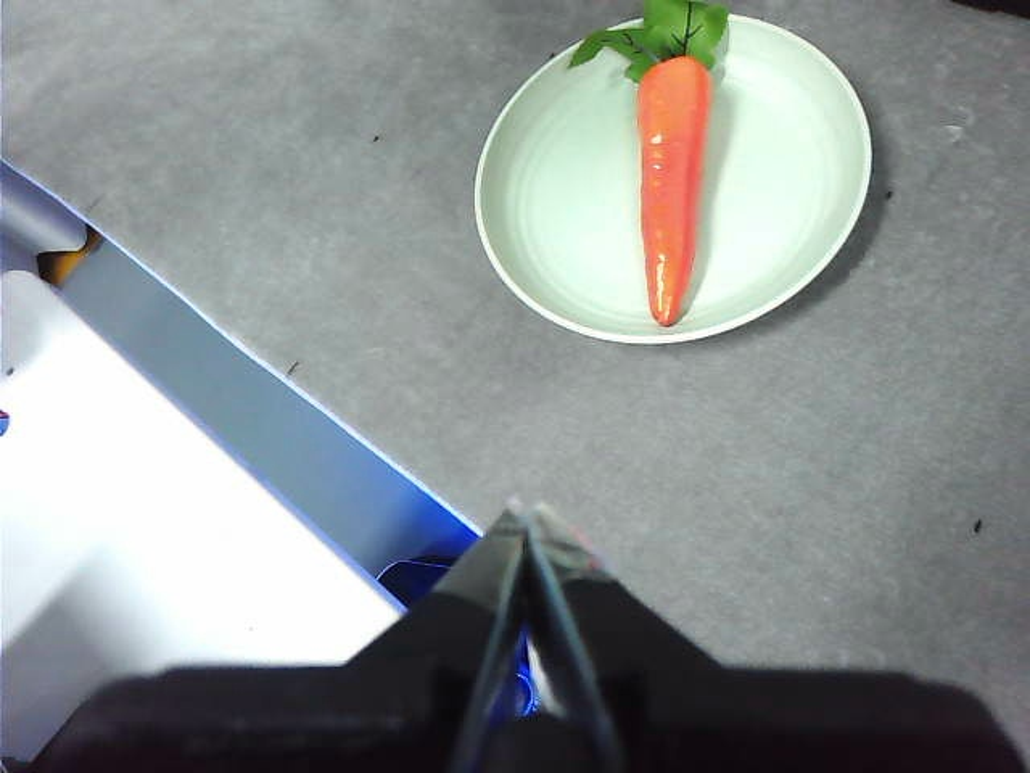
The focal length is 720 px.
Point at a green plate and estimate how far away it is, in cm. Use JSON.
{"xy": [556, 194], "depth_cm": 41.3}
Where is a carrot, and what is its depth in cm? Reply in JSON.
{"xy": [675, 181], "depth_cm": 36.0}
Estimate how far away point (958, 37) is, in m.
0.384
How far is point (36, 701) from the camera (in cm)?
38.1
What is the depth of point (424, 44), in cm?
48.1
